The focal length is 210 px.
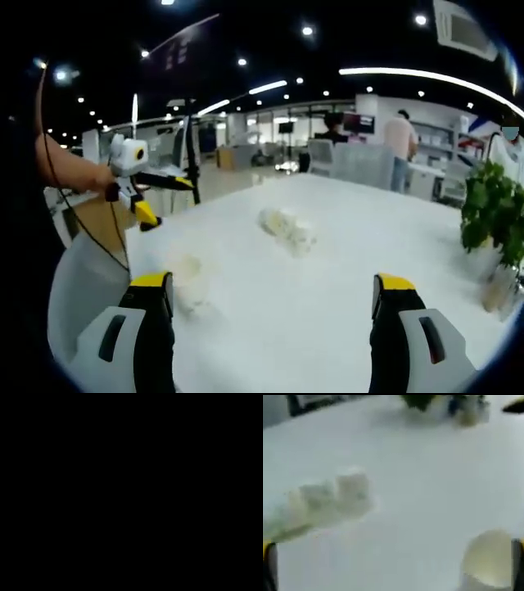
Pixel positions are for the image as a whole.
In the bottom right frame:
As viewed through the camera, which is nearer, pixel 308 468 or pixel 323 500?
pixel 323 500

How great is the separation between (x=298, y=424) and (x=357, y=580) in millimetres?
832

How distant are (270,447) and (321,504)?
49.7 centimetres

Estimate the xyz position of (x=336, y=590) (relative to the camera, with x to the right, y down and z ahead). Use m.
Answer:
(-0.076, 0.138, 0.267)

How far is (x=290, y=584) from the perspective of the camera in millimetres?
269

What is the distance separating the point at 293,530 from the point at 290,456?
0.352m

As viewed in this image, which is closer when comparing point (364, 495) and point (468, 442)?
point (364, 495)

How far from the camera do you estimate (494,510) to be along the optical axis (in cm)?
37.3

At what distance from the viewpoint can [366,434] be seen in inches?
28.13

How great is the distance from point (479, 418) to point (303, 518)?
70.6cm

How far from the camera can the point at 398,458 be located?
1.833 ft

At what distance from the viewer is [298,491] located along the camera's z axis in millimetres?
325

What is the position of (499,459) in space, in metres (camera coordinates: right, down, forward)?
(0.287, -0.080, 0.520)

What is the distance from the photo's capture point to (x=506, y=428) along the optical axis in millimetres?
702

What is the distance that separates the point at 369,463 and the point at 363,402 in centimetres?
72.6

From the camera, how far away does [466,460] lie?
53.1 cm

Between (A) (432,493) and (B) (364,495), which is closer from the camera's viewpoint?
(B) (364,495)

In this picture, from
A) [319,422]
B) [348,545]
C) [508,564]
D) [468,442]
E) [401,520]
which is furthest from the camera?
[319,422]

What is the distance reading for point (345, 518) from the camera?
1.266ft

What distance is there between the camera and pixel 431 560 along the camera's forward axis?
0.303 metres

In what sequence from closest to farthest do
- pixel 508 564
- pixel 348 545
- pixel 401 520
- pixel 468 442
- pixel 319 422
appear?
1. pixel 508 564
2. pixel 348 545
3. pixel 401 520
4. pixel 468 442
5. pixel 319 422

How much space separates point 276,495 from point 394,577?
0.335 metres

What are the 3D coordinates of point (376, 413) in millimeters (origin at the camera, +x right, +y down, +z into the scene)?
(-77, -358, 915)
